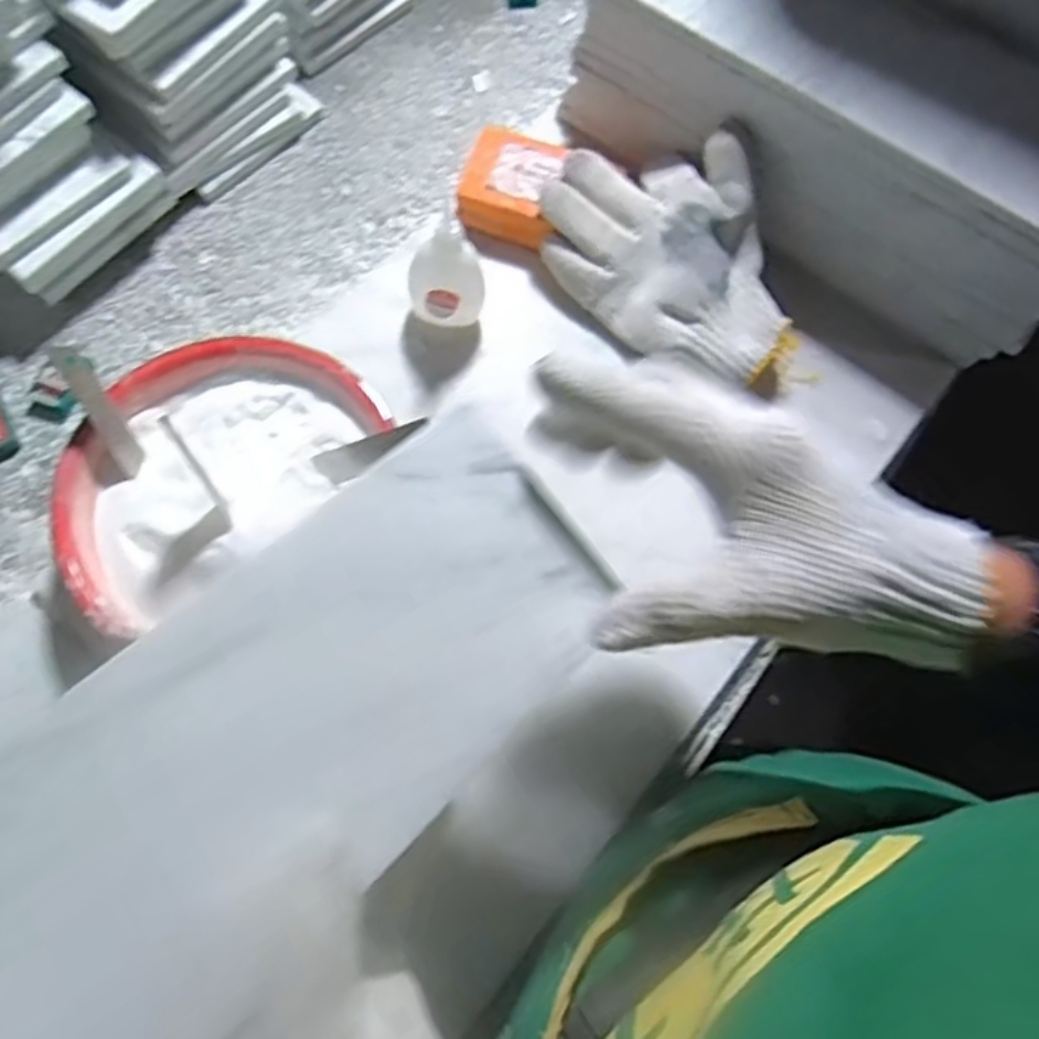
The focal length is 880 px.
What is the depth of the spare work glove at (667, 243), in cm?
50.9
